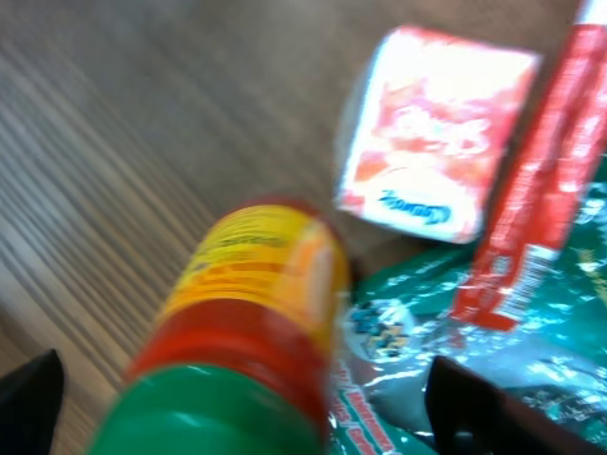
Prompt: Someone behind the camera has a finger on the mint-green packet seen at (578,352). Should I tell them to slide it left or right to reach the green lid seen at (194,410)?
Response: left

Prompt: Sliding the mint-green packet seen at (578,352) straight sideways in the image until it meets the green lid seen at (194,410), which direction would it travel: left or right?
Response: left

